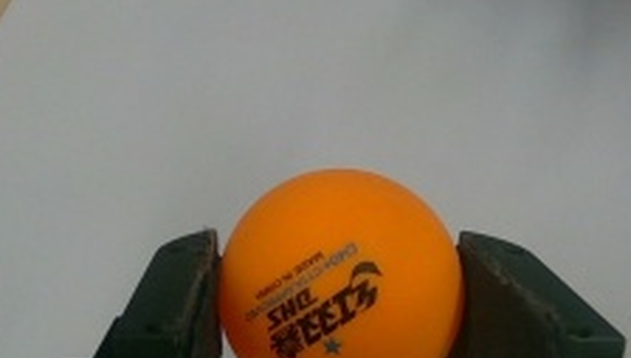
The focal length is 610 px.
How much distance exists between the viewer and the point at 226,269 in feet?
0.288

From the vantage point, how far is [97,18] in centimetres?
40.6

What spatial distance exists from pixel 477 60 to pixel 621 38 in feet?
0.243

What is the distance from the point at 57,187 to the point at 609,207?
0.938 feet

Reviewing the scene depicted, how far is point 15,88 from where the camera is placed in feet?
1.262

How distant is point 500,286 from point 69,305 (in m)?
0.271

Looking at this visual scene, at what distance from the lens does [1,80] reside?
15.36 inches

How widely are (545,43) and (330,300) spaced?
0.305 metres

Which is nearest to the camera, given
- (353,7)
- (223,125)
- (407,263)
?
(407,263)

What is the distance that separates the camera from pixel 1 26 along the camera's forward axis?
0.416 meters

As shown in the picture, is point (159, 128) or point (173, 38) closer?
point (159, 128)

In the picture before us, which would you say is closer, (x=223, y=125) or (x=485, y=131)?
(x=485, y=131)

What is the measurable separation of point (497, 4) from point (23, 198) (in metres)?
0.289

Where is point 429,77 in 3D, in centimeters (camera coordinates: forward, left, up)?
(34.2, -6.1, 5.4)

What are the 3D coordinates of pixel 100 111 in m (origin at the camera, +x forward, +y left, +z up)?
(0.364, 0.129, 0.040)

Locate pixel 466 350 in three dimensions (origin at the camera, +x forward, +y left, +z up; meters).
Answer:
(0.088, -0.022, -0.025)

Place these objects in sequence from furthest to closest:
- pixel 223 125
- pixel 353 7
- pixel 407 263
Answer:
1. pixel 353 7
2. pixel 223 125
3. pixel 407 263

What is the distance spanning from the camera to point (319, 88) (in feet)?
1.143

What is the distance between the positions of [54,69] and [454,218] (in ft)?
0.868

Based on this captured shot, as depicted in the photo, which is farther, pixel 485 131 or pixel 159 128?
pixel 159 128

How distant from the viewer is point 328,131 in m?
0.333

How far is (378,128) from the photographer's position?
32.9 centimetres

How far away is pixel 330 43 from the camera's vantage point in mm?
364
